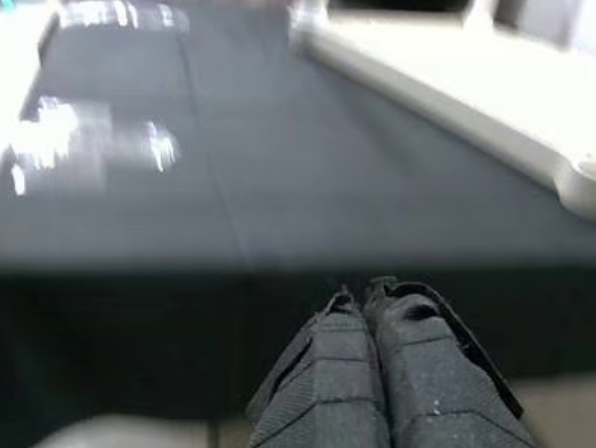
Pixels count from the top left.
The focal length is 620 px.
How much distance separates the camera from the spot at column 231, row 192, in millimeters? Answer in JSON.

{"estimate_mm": 395}

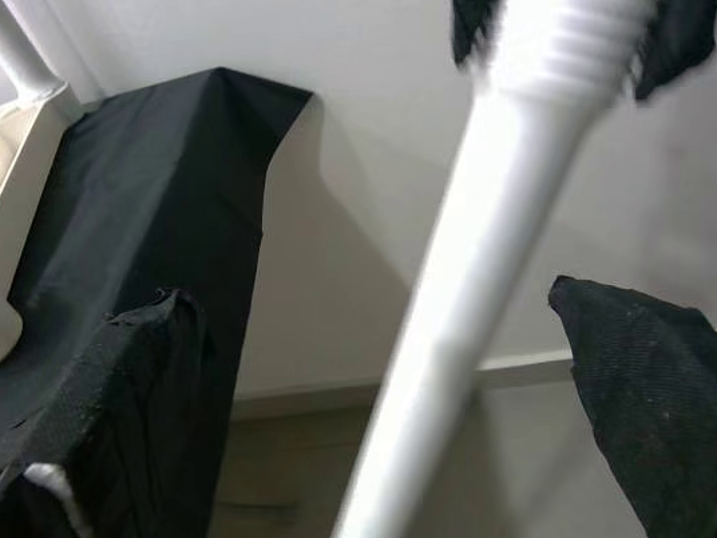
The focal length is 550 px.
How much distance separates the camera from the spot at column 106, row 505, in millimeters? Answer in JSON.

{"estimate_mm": 64}

